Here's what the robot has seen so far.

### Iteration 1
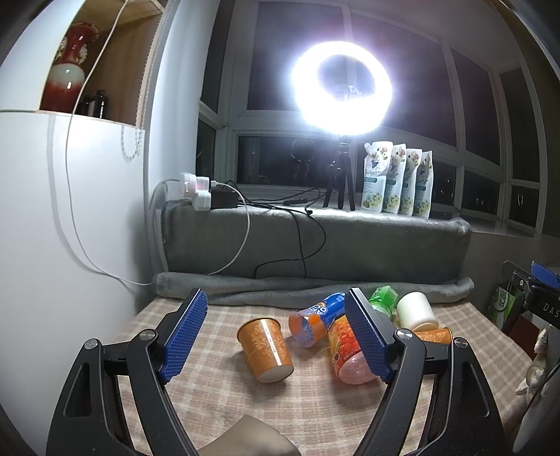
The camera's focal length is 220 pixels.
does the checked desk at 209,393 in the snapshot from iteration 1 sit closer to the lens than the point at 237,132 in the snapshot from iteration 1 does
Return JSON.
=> {"estimate": true}
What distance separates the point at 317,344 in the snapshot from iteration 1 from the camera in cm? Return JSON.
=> {"estimate_cm": 33}

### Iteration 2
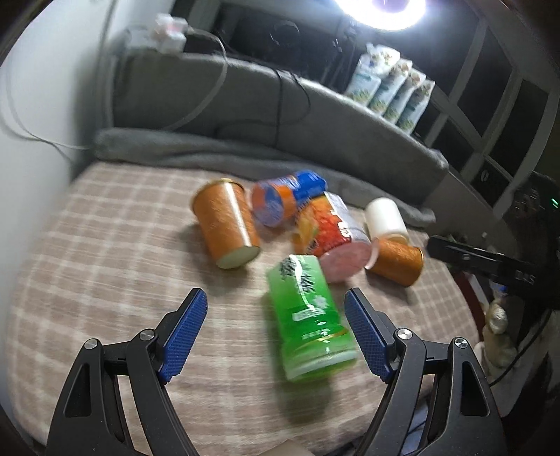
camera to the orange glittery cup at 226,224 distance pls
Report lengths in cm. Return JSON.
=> {"estimate_cm": 21}
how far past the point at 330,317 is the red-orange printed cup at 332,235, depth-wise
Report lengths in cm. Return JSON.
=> {"estimate_cm": 6}

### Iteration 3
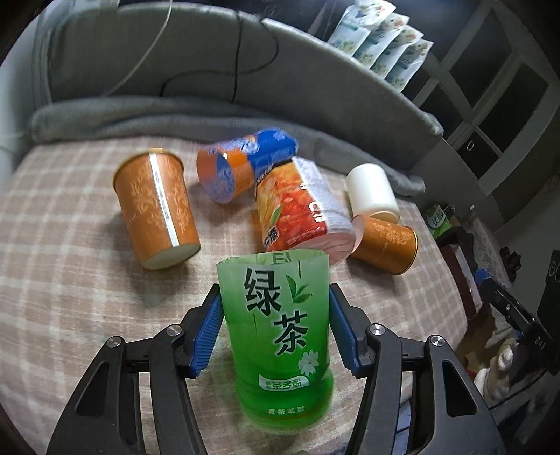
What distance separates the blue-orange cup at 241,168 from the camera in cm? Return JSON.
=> {"estimate_cm": 20}
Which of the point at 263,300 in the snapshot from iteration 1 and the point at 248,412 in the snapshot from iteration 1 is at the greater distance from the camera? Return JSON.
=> {"estimate": "point at 263,300 in the snapshot from iteration 1"}
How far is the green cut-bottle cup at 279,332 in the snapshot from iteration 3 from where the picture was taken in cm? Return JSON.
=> {"estimate_cm": 9}
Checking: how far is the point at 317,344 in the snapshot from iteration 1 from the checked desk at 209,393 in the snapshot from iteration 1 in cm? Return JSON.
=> {"estimate_cm": 20}
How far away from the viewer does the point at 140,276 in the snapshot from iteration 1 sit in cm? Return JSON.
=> {"estimate_cm": 44}
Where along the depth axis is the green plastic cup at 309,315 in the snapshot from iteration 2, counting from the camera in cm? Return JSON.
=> {"estimate_cm": 17}
